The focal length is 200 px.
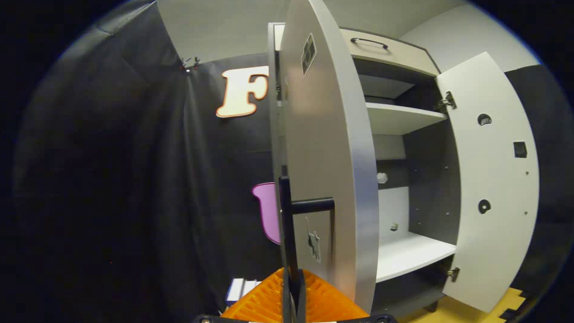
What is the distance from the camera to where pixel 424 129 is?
1.632 feet

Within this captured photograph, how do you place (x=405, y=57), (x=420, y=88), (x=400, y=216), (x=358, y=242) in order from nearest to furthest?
(x=358, y=242)
(x=405, y=57)
(x=420, y=88)
(x=400, y=216)

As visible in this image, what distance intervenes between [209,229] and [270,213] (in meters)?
0.260

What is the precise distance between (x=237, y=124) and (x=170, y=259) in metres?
0.605

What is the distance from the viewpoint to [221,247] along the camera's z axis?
655mm

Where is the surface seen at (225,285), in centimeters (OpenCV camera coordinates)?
(-27.0, 58.1, 62.5)

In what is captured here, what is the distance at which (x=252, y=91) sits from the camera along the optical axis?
74.4cm

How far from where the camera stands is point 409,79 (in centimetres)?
45.1

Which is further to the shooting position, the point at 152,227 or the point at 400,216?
the point at 400,216

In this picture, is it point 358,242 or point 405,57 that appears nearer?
point 358,242

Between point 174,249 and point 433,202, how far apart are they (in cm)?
87.2

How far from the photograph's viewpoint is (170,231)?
0.517 m

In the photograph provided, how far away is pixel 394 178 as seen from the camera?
599 mm

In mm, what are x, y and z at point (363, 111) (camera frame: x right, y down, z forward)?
(46, -36, 109)

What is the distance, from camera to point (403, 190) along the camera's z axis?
1.957 feet

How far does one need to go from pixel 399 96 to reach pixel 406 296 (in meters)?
0.803

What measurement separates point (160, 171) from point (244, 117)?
386 mm

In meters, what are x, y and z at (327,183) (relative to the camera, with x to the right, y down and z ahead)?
(0.030, 0.018, 0.139)

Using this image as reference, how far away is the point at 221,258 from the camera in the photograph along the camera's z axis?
25.49 inches

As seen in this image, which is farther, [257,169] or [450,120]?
[257,169]

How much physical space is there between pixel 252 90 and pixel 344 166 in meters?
0.741

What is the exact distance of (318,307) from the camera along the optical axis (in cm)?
7.2

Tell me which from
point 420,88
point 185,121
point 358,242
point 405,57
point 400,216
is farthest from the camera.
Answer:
point 185,121
